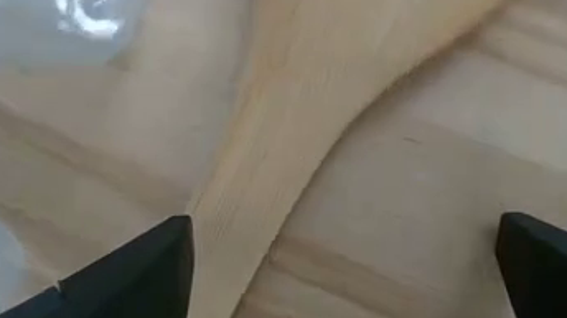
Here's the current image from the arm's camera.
**For this photo, is point (309, 50) or point (71, 144) closer to the camera?**
point (309, 50)

**Find the depth of point (472, 274). I need it in centimetres. Roughly is fine.**
11 cm

**Estimate the camera's range to point (132, 74). I need it in centimetres. Roughly is fine.**
13 cm

**How far is point (304, 201) from where the picture was taken in centimetres? Roughly is fine.**
12 cm

**Is it more than 26 cm from the camera to point (345, 173)? Reply YES or NO.**
NO

**dist point (472, 274) to point (71, 144) in centimetres? Roughly is fine.**
10 cm

